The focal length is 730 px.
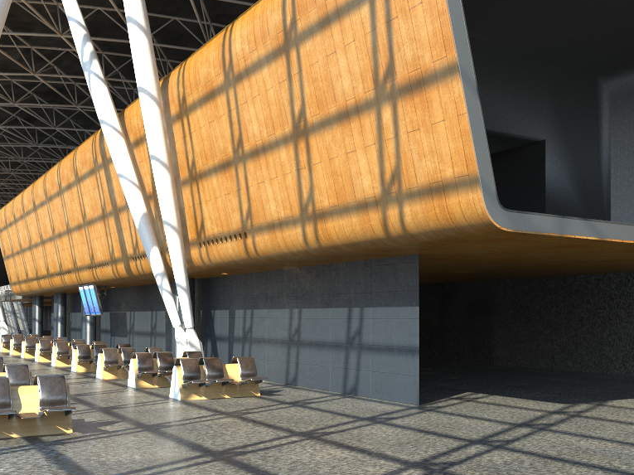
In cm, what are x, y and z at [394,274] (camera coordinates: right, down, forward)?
(161, 79, 1533)

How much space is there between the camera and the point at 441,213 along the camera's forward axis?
11.5 metres

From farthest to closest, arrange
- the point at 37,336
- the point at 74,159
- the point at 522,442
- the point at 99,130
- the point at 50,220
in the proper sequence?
1. the point at 37,336
2. the point at 50,220
3. the point at 74,159
4. the point at 99,130
5. the point at 522,442

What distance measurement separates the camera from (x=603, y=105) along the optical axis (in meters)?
21.7

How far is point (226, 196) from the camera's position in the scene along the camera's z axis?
17.5 m

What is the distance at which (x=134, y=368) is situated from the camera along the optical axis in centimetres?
1785

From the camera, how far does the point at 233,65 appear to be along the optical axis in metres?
16.0

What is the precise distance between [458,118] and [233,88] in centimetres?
683

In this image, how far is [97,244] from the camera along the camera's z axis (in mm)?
27287

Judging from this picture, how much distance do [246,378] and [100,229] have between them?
501 inches

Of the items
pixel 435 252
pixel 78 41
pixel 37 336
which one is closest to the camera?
pixel 435 252

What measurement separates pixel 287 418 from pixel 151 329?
54.5 feet

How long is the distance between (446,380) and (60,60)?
35.3m

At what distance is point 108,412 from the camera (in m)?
13.2

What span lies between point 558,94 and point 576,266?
524 centimetres

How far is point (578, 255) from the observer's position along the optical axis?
593 inches

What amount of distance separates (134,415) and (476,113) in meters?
7.68

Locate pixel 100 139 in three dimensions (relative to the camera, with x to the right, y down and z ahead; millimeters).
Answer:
(-7201, -3232, 24576)

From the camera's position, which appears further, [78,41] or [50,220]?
[50,220]

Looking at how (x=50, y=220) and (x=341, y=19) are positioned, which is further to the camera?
(x=50, y=220)

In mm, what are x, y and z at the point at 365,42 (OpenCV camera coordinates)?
(777, -3149, 12258)

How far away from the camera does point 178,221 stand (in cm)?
1960

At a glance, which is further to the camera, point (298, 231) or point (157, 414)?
point (298, 231)
